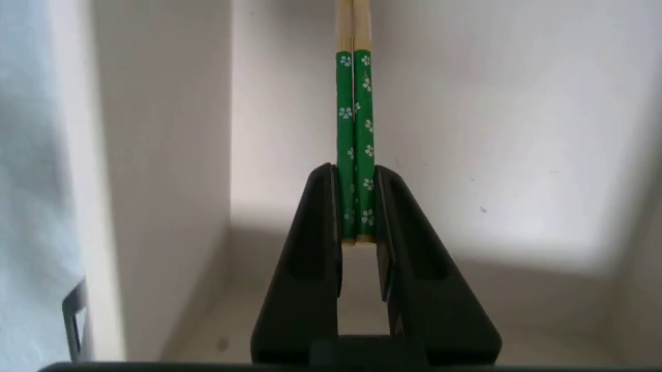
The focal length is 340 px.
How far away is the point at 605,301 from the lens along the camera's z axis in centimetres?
25.7

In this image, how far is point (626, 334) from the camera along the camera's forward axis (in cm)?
24.5

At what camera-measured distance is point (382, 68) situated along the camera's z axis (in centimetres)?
21.2

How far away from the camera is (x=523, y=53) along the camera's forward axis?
199 mm

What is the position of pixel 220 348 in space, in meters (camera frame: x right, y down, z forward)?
(-0.073, 0.111, 0.228)

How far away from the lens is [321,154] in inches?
9.42

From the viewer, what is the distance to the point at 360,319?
0.230 metres

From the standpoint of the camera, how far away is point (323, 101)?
22.7 cm

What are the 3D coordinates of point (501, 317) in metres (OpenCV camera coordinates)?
(0.142, 0.110, 0.277)

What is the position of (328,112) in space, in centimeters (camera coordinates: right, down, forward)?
(-0.1, -5.0, 23.1)

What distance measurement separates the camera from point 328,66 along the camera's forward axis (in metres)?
0.219

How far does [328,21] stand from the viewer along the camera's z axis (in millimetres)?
209
